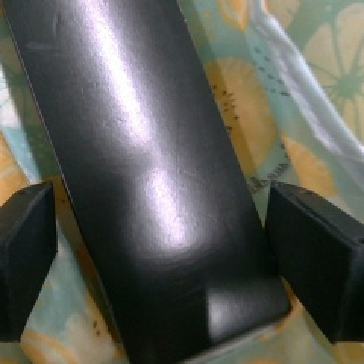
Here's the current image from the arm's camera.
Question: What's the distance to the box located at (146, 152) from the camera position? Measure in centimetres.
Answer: Looks like 8.4 centimetres.

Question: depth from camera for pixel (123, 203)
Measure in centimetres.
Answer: That's 8.2 centimetres.

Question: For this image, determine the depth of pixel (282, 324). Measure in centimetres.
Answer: The depth is 9.3 centimetres.

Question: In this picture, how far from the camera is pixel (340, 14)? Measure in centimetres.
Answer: Roughly 9.5 centimetres.

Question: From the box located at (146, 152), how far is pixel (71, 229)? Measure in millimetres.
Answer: Around 33 millimetres, point to point.

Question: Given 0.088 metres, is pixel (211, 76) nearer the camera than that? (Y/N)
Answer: N

